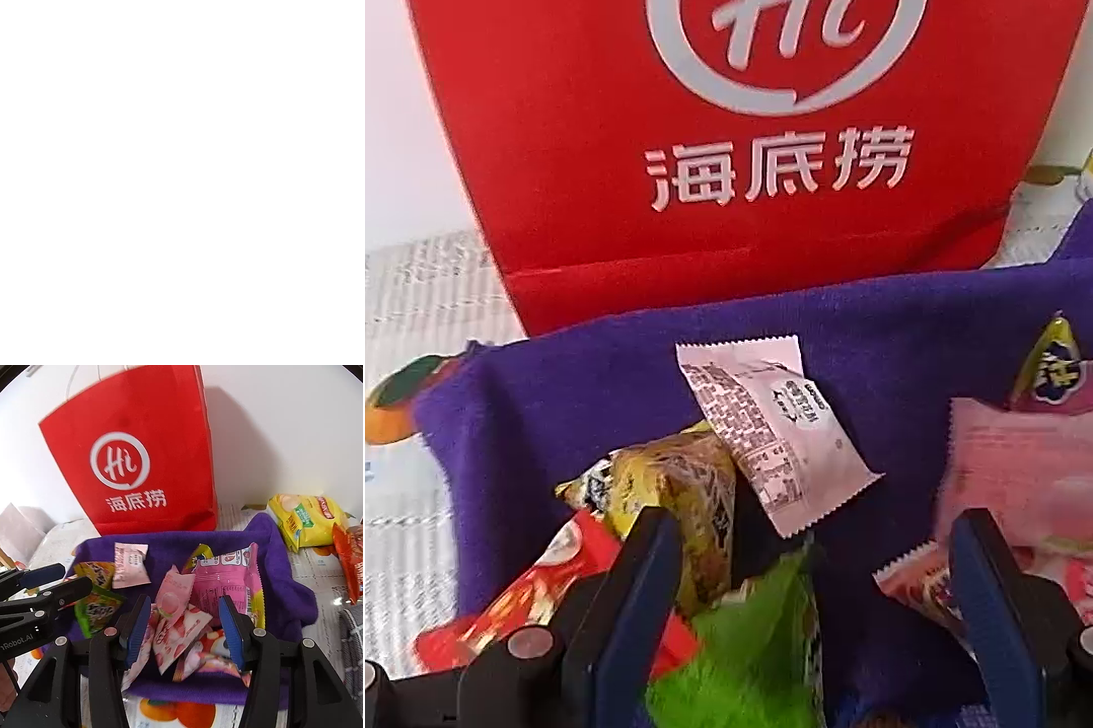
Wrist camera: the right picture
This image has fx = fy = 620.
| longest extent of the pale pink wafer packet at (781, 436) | 3.0 in. |
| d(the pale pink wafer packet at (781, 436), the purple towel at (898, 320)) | 3.0 in. |
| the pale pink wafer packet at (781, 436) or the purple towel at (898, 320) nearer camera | The pale pink wafer packet. |
